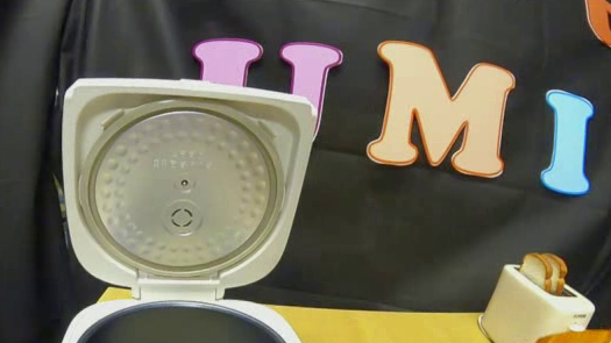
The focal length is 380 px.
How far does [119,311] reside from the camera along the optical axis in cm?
31.2

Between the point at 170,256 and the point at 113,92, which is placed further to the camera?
the point at 170,256

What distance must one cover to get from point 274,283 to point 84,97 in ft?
2.087

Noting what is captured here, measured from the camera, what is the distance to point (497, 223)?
2.568 feet

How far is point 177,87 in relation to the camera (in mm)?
296

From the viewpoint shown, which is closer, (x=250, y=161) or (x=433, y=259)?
(x=250, y=161)

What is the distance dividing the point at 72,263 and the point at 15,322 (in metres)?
0.205

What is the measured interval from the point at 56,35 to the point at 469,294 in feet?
3.741

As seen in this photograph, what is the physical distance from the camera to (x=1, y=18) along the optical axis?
1.489 feet

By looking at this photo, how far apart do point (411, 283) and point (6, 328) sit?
0.901 metres

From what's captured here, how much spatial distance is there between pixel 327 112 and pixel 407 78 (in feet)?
0.616

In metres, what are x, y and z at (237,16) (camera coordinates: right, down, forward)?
(-0.133, -0.390, 0.740)

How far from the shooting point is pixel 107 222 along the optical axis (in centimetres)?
31.9

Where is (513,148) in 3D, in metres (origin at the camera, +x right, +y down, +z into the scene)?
(0.478, -0.083, 0.763)

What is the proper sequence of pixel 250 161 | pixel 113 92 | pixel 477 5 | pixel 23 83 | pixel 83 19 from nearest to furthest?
pixel 113 92 < pixel 250 161 < pixel 23 83 < pixel 83 19 < pixel 477 5

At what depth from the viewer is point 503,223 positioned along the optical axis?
783mm

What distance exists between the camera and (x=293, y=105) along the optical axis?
332 mm

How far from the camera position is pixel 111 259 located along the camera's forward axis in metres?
0.328

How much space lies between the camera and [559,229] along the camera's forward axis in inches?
30.13

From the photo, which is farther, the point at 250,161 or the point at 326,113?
the point at 326,113

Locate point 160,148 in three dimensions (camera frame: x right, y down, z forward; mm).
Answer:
(-129, -28, 316)

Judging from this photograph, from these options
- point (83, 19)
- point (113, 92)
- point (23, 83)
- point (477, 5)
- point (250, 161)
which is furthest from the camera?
point (477, 5)

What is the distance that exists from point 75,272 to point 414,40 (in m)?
0.939
